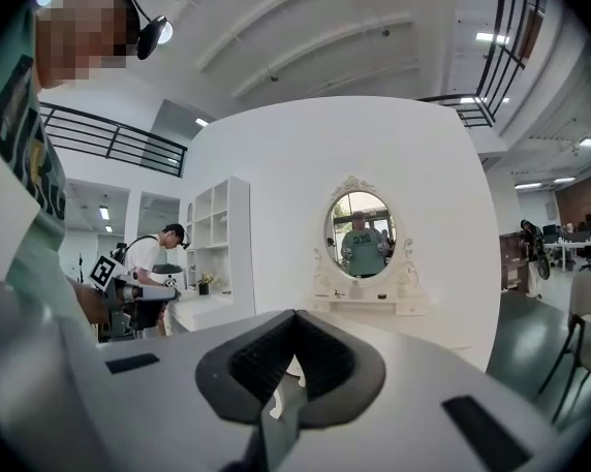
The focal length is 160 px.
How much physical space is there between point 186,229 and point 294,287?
160.1 centimetres

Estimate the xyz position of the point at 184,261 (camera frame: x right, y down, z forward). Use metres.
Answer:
(-1.739, 0.406, 2.116)

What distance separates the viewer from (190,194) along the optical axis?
92.48 inches

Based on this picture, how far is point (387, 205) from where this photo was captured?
33.79 inches

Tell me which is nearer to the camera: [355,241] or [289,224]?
[355,241]

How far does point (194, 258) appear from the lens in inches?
62.64

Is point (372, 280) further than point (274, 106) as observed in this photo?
No

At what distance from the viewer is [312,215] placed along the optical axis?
112.1 centimetres

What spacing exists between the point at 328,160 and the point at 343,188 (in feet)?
0.89

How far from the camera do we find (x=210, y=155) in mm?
2103

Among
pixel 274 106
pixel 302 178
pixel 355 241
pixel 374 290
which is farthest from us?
pixel 274 106

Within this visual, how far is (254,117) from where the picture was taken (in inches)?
63.91

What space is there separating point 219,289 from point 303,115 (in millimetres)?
1968

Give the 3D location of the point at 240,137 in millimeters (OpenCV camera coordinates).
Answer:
(-695, -1242, 1715)

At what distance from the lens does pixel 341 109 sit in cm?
104.9

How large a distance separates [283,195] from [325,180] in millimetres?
380

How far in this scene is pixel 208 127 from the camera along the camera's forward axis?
2340 millimetres

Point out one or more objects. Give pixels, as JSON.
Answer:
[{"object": "mirror", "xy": [363, 234]}]
